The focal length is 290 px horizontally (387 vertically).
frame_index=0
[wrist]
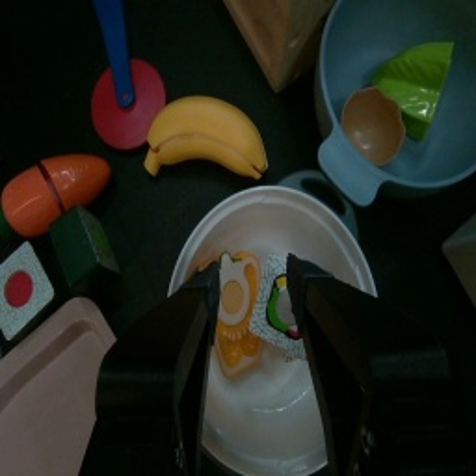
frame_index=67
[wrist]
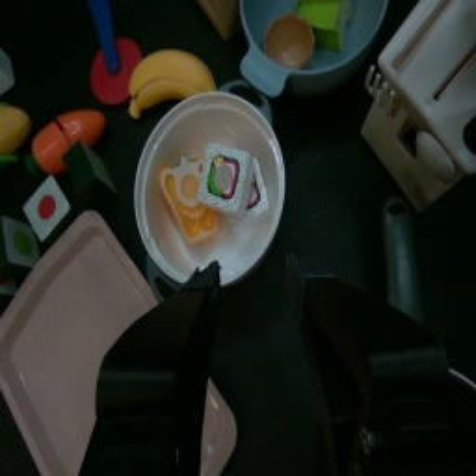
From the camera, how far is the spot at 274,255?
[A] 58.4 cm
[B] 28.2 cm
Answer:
B
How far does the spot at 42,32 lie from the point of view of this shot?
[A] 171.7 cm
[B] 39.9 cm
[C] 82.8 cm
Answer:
B
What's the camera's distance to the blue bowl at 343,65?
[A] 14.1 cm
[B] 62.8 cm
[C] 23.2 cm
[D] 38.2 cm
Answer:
C
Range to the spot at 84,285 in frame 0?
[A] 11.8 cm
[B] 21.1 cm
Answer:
B
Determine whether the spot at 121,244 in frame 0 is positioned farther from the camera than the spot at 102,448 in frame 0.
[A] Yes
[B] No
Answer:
A
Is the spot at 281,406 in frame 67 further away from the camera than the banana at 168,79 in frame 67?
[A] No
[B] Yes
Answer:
A
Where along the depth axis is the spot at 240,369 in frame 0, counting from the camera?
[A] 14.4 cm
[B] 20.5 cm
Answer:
B
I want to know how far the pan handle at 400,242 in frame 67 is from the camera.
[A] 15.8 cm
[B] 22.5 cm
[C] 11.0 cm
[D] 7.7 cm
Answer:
B
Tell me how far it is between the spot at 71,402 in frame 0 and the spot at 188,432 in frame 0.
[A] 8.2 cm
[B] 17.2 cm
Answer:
B
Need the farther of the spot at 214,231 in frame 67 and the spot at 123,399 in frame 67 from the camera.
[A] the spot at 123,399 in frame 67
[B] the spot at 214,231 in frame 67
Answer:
B
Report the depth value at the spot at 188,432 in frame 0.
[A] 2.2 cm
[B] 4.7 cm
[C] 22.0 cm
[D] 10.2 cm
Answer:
D
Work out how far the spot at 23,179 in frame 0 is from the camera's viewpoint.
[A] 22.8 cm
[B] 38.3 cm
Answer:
A
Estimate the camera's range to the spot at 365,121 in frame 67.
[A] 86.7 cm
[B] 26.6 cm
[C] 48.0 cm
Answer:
B
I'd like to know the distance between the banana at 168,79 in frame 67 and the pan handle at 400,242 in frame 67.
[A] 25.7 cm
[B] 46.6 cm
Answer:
A
